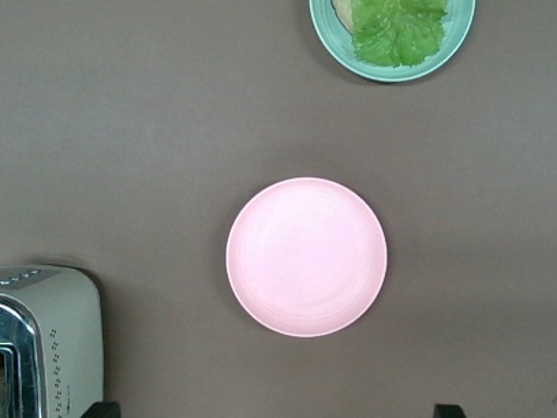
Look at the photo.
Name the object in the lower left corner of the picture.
It looks like a toaster.

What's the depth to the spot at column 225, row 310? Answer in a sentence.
The range from the camera to the spot at column 225, row 310 is 68.4 centimetres.

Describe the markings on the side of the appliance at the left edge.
It has rows of small dark holes or slots running down its side.

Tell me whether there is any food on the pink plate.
No, the pink plate is empty.

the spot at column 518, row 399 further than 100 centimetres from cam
no

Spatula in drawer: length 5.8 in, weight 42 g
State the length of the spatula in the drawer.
5.8 in

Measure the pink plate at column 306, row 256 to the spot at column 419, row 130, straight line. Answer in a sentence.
The distance of the pink plate at column 306, row 256 from the spot at column 419, row 130 is about 21.3 centimetres.

